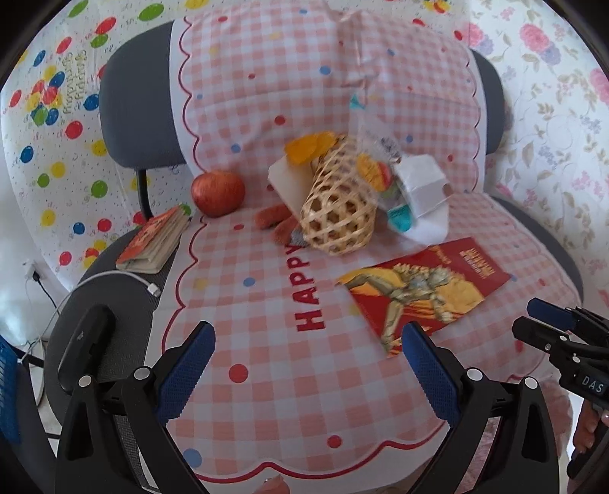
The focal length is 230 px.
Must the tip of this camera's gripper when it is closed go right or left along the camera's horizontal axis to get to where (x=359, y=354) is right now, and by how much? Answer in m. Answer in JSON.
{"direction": "right", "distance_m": 0.038}

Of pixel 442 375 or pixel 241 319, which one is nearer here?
pixel 442 375

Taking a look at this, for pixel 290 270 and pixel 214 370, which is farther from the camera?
pixel 290 270

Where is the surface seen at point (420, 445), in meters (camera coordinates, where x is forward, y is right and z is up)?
(0.109, 0.078, -0.128)

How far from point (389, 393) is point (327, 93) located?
1.152 ft

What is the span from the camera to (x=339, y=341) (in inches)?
6.63

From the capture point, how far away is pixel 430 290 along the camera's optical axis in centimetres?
18.5

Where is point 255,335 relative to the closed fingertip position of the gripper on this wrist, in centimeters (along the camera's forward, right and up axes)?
(4.7, -4.1, -2.6)

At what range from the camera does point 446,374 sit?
0.214 feet

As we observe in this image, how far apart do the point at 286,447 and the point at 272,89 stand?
0.382m

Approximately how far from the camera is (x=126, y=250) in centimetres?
24.0

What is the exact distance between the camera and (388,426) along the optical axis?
119mm

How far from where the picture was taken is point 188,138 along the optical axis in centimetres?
28.2

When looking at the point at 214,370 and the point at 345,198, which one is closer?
the point at 214,370

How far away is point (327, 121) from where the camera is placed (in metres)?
0.297

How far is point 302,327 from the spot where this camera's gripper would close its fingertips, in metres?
0.054

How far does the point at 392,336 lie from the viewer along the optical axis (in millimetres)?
159

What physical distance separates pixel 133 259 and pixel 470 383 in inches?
12.44

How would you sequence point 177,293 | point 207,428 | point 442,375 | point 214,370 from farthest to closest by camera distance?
1. point 177,293
2. point 214,370
3. point 207,428
4. point 442,375

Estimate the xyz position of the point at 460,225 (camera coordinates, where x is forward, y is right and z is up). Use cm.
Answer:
(29.8, 23.2, 5.0)

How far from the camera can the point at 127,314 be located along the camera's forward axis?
185 millimetres

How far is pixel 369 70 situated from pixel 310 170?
8.19 inches

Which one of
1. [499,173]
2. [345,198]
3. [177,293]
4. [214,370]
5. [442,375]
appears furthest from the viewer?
[499,173]

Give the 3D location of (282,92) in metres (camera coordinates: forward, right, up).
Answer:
(0.260, -0.034, 0.229)

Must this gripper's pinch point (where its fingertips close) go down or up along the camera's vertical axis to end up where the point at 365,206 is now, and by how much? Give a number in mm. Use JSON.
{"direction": "up", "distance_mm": 79}

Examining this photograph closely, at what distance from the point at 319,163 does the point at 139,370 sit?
0.795 ft

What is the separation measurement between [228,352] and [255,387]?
0.037 metres
